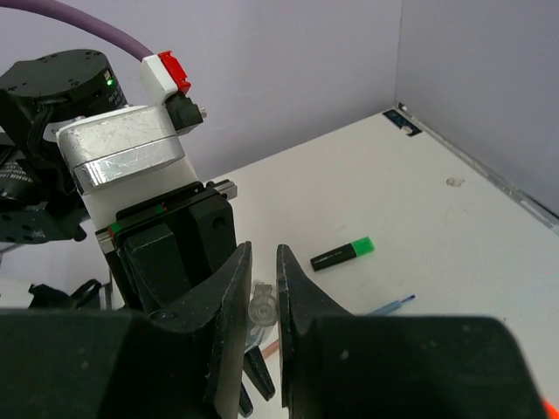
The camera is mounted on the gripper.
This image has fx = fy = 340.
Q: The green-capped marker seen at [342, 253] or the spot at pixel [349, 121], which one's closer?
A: The green-capped marker seen at [342, 253] is the nearer one.
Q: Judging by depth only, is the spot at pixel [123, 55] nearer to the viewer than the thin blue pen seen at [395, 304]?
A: no
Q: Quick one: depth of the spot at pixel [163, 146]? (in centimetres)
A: The spot at pixel [163, 146] sits about 16 centimetres away.
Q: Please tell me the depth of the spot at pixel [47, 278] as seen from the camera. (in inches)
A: 25 inches or so.
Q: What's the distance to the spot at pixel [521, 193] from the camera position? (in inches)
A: I'd estimate 22 inches.
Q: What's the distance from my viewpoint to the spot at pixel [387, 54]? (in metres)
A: 0.77 metres from the camera.
